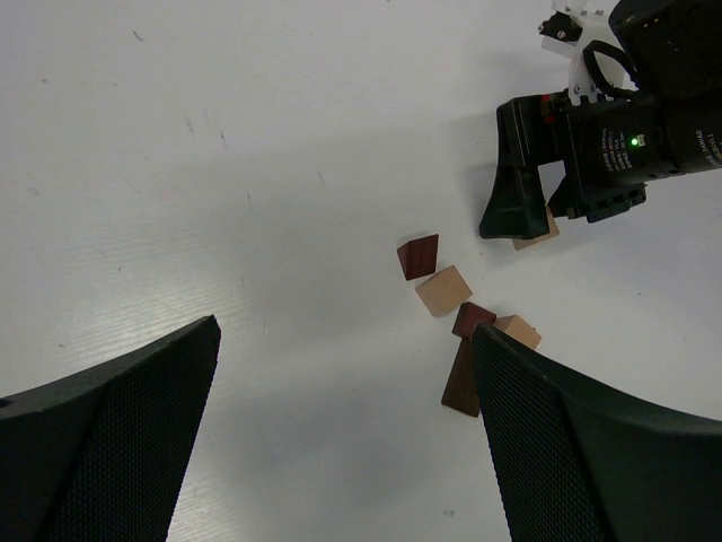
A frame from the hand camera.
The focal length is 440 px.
Prompt: How deep is the light tan block at (445, 290) relative to the fingertips, in the gripper's pointing direction?
(A) 11.4 inches
(B) 5.5 inches
(C) 2.6 inches
Response: B

Prompt: How far does the arm still need to advance before the fingertips are even with the dark reddish-brown block at (417, 254)?
(A) 6.7 inches
(B) 11.0 inches
Response: A

Prompt: How far is the dark brown wood block at (459, 398) from me, looking through this camera?
(A) 3.3 inches
(B) 1.6 inches
(C) 14.5 inches
(D) 6.9 inches
Response: C

Prompt: From the jaws, how far left or right is the dark reddish-brown block at (417, 254)?
(A) 2.1 inches to the right
(B) 2.1 inches to the left
Response: A

Prompt: From the jaws, how far left or right is the light tan block at (445, 290)?
(A) 2.9 inches to the left
(B) 2.9 inches to the right
Response: B

Prompt: Horizontal alignment with the dark brown wood block at (459, 398) requires moving which way, left or right?
(A) left
(B) right
Response: B

